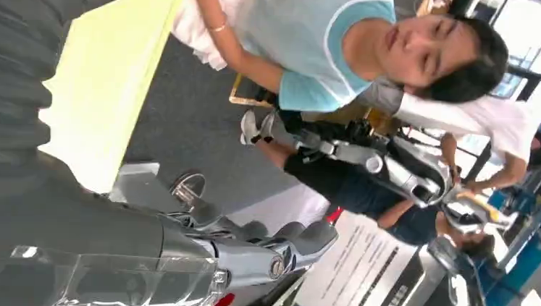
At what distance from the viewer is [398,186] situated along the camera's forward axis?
1751 mm

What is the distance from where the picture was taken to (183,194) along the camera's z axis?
2.157m

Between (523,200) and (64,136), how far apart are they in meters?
4.194

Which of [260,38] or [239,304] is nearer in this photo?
[260,38]

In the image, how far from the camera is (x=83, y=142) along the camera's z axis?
0.500 m

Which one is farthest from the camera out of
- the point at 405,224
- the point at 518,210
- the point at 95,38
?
the point at 518,210

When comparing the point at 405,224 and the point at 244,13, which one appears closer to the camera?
the point at 244,13

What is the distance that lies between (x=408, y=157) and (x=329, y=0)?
4.441ft

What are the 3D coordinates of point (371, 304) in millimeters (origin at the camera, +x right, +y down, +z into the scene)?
(1884, 2840, 5902)

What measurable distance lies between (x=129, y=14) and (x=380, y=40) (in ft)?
1.716

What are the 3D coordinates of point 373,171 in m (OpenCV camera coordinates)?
(0.565, 0.104, 1.747)

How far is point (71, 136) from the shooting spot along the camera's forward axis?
47.4cm

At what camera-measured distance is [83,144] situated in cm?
50.1

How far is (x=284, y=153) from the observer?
2302mm

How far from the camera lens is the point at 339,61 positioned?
790mm

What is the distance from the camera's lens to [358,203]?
2.131m

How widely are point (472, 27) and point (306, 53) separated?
0.357 metres

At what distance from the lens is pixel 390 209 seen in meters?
2.084

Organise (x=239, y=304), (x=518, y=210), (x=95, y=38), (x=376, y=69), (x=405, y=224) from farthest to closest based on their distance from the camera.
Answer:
1. (x=518, y=210)
2. (x=405, y=224)
3. (x=239, y=304)
4. (x=376, y=69)
5. (x=95, y=38)

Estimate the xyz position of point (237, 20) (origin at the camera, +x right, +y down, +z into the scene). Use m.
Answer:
(-0.090, -0.364, 0.849)

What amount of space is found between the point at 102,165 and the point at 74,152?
6.8 centimetres

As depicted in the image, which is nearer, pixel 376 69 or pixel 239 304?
pixel 376 69

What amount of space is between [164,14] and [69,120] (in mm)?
223
